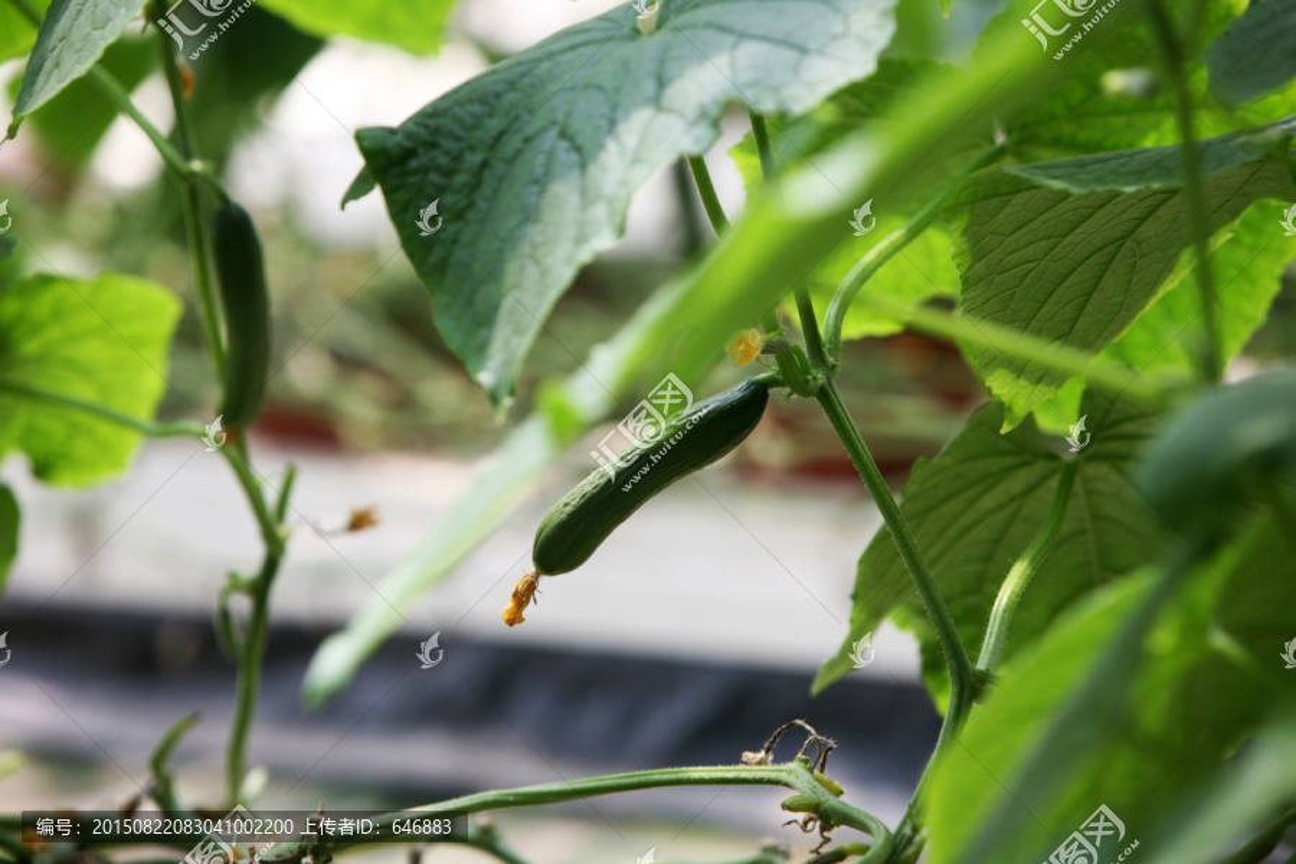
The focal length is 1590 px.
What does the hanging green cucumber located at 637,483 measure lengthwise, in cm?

~12.3 centimetres.

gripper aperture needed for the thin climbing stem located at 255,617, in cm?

~0.8 centimetres.

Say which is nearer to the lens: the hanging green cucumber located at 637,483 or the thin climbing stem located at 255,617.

The hanging green cucumber.

